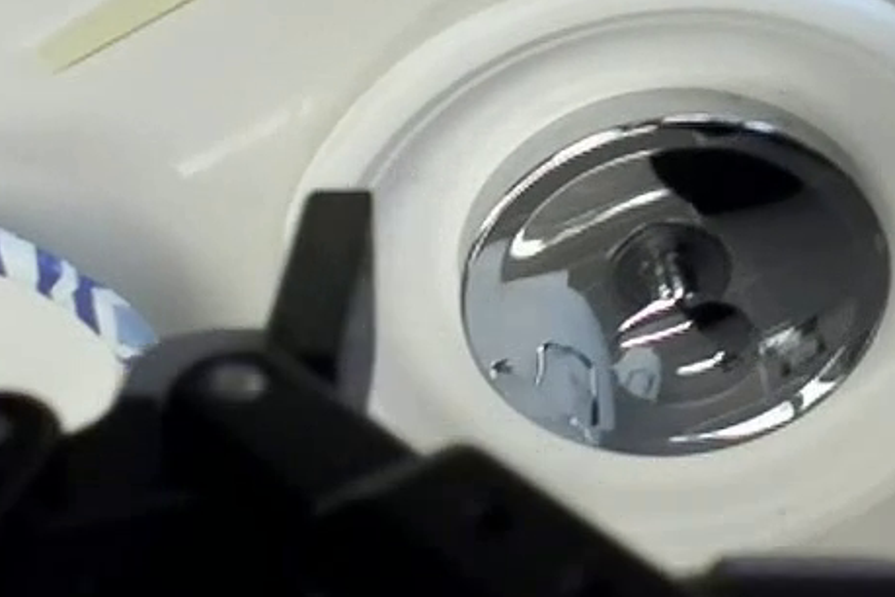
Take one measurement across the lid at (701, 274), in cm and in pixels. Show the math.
Real size ≈ 12.8 cm
Opposite edges: (465, 274), (888, 274)
Size in the image = 888 - 465 = 423 px
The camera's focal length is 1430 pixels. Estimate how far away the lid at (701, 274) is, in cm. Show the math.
Distance = focal length × real size / size in the image = 1430 × 12.8 / 423 = 43.3 cm
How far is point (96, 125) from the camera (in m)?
0.408
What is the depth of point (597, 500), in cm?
48.1
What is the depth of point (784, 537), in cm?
47.6
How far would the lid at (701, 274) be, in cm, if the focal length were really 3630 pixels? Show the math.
Distance = focal length × real size / size in the image = 3630 × 12.8 / 423 = 109.8 cm
